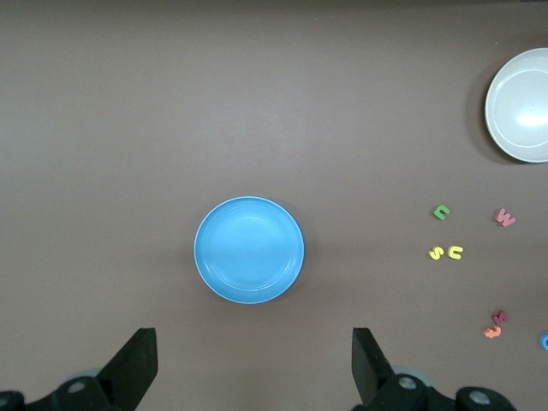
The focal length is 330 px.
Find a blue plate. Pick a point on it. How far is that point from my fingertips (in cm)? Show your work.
Where the fingertips would meet: pixel (255, 334), depth ~ 16.4 cm
Blue plate: pixel (250, 250), depth ~ 61.8 cm
Ahead = object depth - fingertip depth = 61.8 - 16.4 = 45.4 cm
Right of the fingertips ~ -3.8 cm
Down from the fingertips ~ 1.4 cm
Distance = sqrt(ahead**2 + right**2 + down**2) = sqrt(45.4**2 + (-3.8)**2 + 1.4**2) = 45.6 cm
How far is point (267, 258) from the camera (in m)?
0.619
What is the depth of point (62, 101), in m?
0.594
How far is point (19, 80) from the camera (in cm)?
59.0
